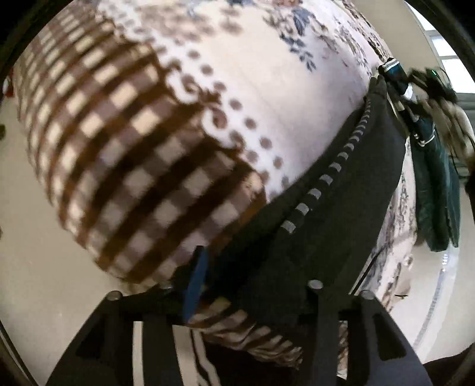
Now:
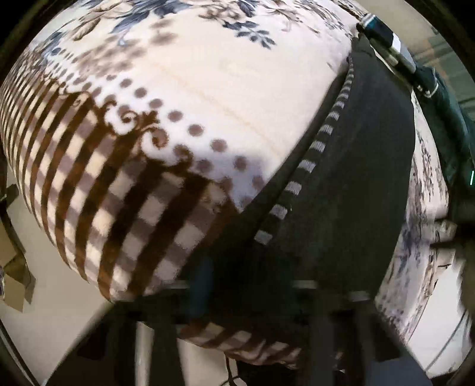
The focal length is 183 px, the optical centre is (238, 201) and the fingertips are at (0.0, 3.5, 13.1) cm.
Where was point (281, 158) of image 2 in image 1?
[304, 168]
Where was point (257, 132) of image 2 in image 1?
[293, 141]
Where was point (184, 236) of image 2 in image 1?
[221, 213]
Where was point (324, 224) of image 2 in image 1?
[326, 233]
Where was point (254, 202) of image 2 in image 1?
[281, 198]
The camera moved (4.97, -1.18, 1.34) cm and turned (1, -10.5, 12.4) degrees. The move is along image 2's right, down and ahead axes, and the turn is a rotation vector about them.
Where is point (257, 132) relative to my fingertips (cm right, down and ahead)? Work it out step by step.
Match in image 1: (293, 141)
Lens distortion: small
Corrected for the turn = (293, 141) rotated by (-1, 10.5, -12.4) degrees = (316, 126)
Parallax in x = 316 − 257 = 59 px
Pixels from centre = 316 − 238 = 78 px
Depth = (focal length × move right − pixels from centre × move ahead) / parallax = (183 × 4.97 − 78 × 1.34) / 59 = (909.51 − 104.52) / 59 = 804.99 / 59 = 13.6 cm
Right of the camera ≈ 1.5 cm
Down from the camera ≈ -5.4 cm
Offset = (right, down, depth) − fingertips = (1.5, -5.4, 13.6) − (0.0, 3.5, 13.1) = (1.5, -8.9, 0.5) cm
Between the fingers? no
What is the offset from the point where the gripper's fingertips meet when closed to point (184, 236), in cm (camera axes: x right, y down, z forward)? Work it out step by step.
Match in image 1: (221, 213)
Lens distortion: small
Corrected for the turn = (221, 213) rotated by (-1, 10.5, -12.4) degrees = (258, 216)
Parallax in x = 258 − 184 = 74 px
Pixels from centre = 258 − 238 = 20 px
Depth = (focal length × move right − pixels from centre × move ahead) / parallax = (183 × 4.97 − 20 × 1.34) / 74 = (909.51 − 26.8) / 74 = 882.71 / 74 = 11.9 cm
Right of the camera ≈ -3.7 cm
Down from the camera ≈ 2.4 cm
Offset = (right, down, depth) − fingertips = (-3.7, 2.4, 11.9) − (0.0, 3.5, 13.1) = (-3.7, -1.1, -1.2) cm
Between the fingers? maybe
